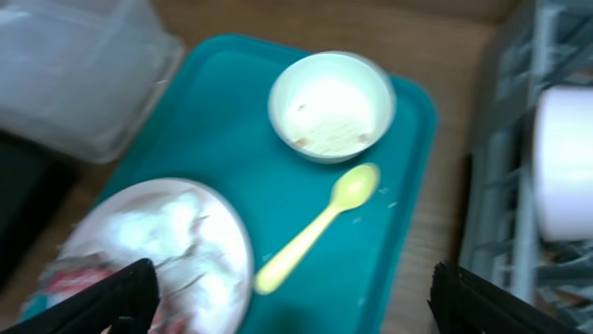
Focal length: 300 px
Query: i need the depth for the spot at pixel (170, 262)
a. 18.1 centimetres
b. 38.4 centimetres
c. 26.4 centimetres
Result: c
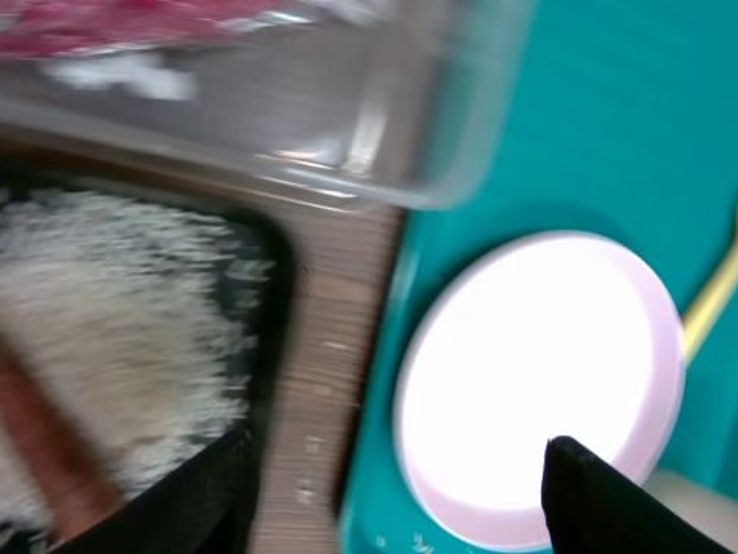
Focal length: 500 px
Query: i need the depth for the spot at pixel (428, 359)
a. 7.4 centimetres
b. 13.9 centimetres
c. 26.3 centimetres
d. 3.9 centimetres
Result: c
